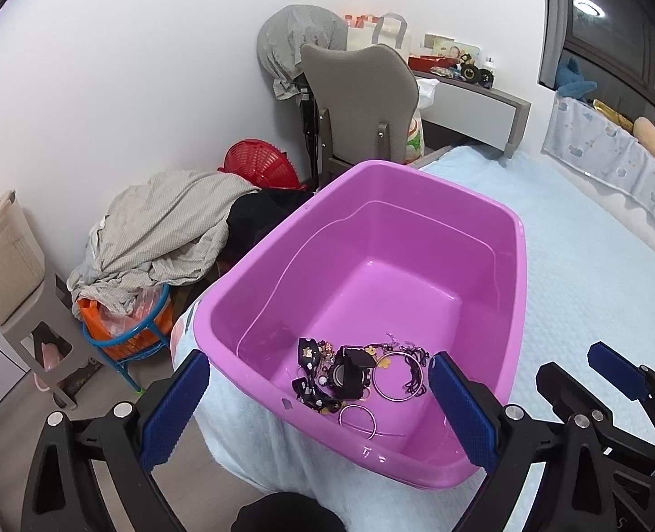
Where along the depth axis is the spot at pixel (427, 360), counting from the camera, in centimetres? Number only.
36.2
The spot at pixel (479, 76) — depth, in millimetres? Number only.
780
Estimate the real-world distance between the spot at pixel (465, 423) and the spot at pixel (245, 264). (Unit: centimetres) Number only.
21.2
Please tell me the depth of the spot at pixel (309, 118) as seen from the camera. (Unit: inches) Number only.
42.6
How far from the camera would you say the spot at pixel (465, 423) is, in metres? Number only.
0.074
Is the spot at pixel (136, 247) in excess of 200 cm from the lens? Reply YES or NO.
NO
